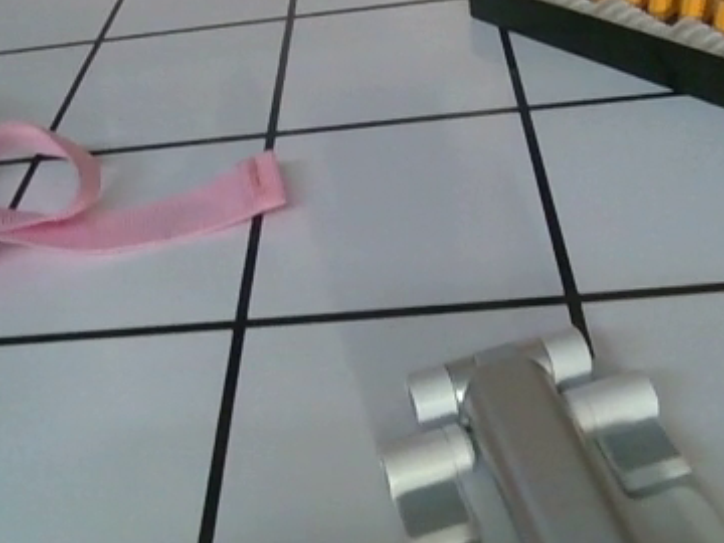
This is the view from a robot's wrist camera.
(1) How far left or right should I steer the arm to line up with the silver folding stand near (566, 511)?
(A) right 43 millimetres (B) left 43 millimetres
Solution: (A) right 43 millimetres
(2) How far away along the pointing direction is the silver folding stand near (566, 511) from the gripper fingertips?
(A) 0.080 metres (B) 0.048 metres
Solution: (B) 0.048 metres
